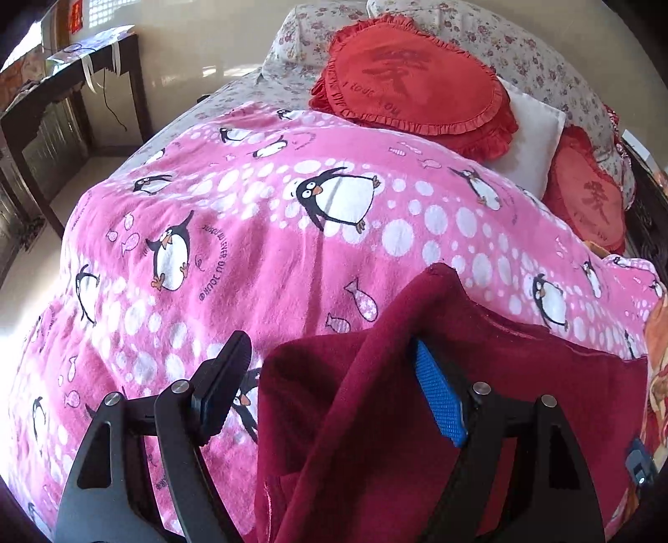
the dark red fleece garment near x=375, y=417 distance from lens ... 9.4 centimetres.
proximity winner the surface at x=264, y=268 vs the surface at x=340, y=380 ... The surface at x=340, y=380.
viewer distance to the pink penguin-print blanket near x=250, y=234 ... 15.1 centimetres.
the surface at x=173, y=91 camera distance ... 89.9 centimetres.
